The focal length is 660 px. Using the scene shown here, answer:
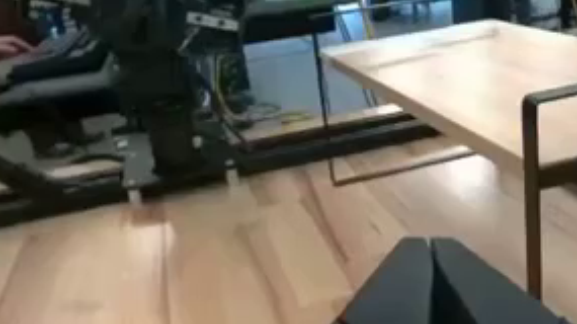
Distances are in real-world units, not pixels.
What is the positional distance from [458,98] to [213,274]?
0.870 ft

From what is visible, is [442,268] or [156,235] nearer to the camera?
[442,268]

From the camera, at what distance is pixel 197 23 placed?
23.69 inches

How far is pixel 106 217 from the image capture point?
718 mm

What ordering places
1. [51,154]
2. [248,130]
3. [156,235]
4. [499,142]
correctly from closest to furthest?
[499,142] < [156,235] < [248,130] < [51,154]

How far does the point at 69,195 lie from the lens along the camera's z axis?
74.9 cm

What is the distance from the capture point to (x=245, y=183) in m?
0.753

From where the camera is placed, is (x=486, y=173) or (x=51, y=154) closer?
(x=486, y=173)

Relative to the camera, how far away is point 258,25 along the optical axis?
45.57 inches

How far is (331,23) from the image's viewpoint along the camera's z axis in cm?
119.0

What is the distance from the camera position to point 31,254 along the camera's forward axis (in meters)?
0.659

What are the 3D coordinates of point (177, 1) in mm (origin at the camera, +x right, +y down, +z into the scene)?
(-92, -137, 571)

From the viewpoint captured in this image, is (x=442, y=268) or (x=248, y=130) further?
(x=248, y=130)

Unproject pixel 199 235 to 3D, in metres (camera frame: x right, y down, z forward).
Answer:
(-0.081, 0.070, 0.638)

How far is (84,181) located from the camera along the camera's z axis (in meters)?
0.784

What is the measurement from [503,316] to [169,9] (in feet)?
1.732

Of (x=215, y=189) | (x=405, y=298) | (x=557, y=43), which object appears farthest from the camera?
(x=215, y=189)

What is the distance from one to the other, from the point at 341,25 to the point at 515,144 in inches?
40.31

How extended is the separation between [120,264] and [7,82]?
2.208 feet

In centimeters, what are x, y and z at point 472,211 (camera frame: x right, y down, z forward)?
(17.3, 4.6, 59.5)

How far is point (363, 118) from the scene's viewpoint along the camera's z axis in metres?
0.861

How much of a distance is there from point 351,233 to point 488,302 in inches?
20.33
